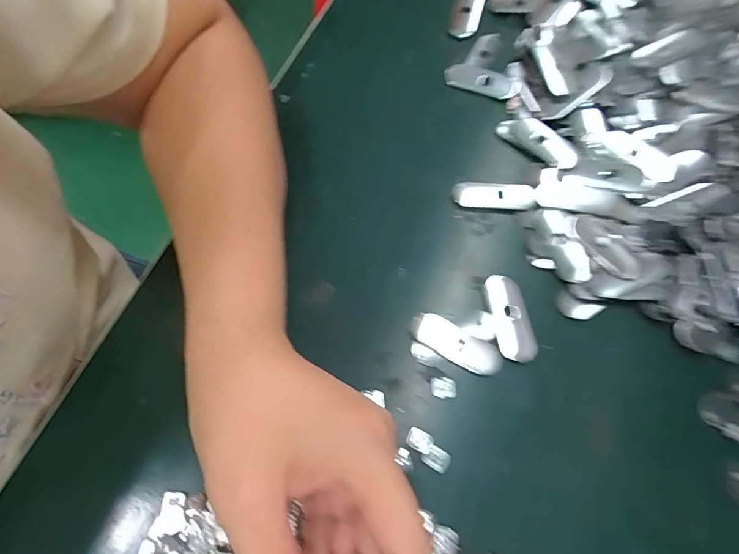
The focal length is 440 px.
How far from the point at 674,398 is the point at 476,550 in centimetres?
13.7

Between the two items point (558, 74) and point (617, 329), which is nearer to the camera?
point (617, 329)

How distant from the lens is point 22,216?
196 millimetres

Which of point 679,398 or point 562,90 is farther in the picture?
point 562,90

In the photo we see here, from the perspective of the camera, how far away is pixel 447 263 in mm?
271

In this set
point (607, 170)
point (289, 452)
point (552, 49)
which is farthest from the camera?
point (552, 49)

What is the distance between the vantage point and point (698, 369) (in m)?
0.24

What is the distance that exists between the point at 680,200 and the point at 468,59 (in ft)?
0.58

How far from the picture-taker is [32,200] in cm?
20.0

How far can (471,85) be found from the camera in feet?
1.05

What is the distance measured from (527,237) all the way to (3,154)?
0.27 meters

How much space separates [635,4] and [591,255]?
8.08 inches

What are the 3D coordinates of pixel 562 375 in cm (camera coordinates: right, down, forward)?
(10.8, 5.5, 24.3)

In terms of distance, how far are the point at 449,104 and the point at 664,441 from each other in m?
0.25

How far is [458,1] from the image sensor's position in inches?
13.82

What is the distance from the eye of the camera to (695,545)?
8.42 inches

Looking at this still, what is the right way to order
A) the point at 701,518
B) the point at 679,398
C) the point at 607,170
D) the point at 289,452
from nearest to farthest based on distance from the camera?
the point at 289,452 → the point at 701,518 → the point at 679,398 → the point at 607,170

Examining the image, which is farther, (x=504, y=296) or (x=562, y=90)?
(x=562, y=90)

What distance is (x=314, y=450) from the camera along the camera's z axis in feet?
0.49

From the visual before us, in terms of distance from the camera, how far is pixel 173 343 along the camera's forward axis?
33.4 centimetres

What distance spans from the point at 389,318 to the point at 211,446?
0.13 metres

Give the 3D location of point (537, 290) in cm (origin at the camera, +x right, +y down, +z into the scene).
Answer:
(10.1, 0.8, 26.3)

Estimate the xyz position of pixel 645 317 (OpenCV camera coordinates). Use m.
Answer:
(0.161, 0.023, 0.254)
